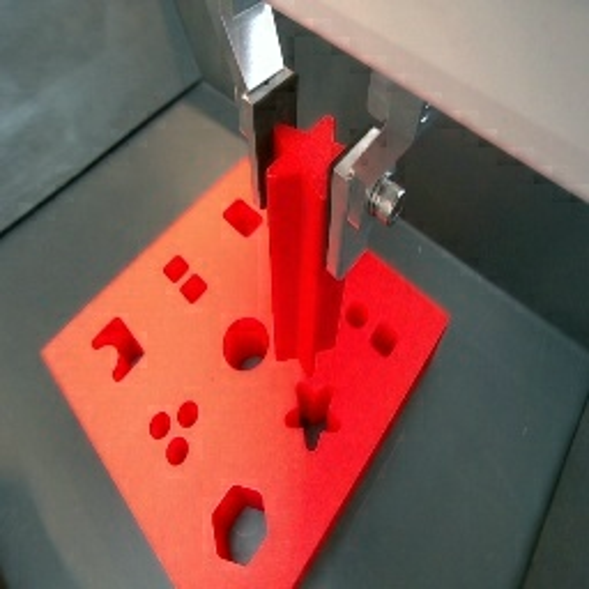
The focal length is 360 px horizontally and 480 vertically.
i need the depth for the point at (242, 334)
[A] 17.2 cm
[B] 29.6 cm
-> [B] 29.6 cm
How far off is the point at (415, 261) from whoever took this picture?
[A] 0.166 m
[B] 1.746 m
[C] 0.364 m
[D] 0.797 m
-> [C] 0.364 m
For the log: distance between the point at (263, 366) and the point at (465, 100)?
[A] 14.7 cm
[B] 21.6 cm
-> [B] 21.6 cm
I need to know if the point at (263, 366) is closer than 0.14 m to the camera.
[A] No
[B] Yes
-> [A] No
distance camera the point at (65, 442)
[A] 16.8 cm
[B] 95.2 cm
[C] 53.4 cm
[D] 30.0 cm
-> [D] 30.0 cm
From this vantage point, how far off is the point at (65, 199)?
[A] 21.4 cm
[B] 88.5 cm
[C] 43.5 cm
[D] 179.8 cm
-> [C] 43.5 cm
